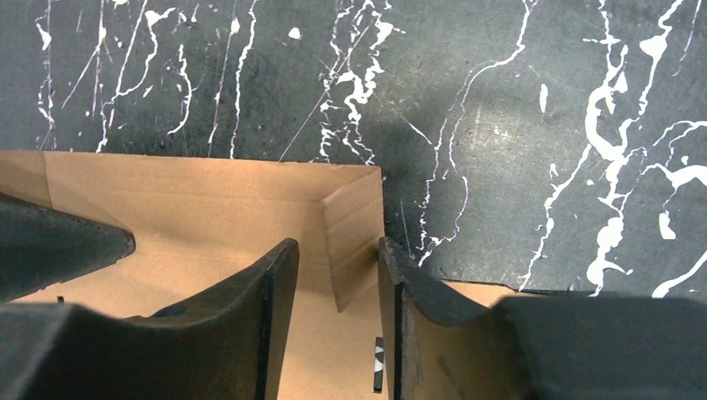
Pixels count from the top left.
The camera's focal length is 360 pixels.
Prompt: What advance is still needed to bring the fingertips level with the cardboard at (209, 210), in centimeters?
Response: 2.6 centimeters

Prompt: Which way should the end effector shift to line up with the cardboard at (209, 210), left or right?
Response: Left

